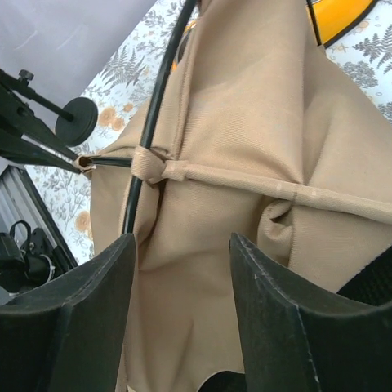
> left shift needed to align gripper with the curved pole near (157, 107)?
yes
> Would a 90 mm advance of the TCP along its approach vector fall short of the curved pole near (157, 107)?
no
